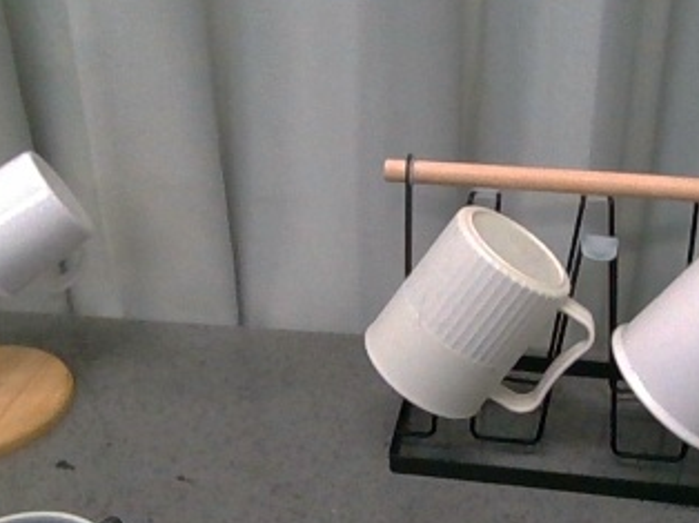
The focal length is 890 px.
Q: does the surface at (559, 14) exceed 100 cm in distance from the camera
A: No
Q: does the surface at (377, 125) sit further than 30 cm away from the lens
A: Yes
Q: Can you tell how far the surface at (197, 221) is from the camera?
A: 67.3 cm
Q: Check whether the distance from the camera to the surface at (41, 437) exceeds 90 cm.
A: No
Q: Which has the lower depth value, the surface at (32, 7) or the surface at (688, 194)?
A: The surface at (688, 194)
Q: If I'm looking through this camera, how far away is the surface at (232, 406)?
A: 61.3 cm
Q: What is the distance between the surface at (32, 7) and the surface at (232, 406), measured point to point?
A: 30.8 cm
